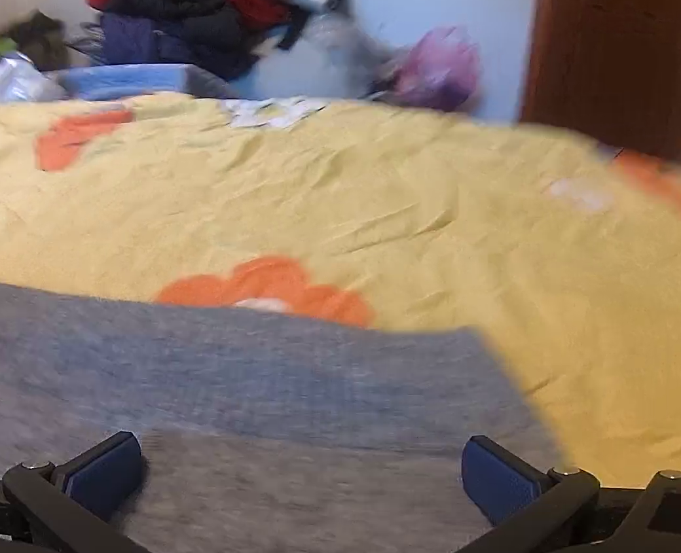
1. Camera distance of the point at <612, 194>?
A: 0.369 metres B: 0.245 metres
A
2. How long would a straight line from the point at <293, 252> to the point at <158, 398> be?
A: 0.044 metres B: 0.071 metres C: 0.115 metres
C
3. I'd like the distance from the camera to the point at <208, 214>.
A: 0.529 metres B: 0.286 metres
B
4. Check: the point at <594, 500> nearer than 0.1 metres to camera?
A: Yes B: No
A
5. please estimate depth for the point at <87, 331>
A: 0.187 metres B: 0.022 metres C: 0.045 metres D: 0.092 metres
A
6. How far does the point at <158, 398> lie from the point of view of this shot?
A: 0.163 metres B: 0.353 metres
A
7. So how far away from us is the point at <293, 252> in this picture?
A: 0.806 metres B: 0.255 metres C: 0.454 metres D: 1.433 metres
B
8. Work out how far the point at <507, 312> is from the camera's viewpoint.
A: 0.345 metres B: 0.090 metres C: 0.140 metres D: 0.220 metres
D
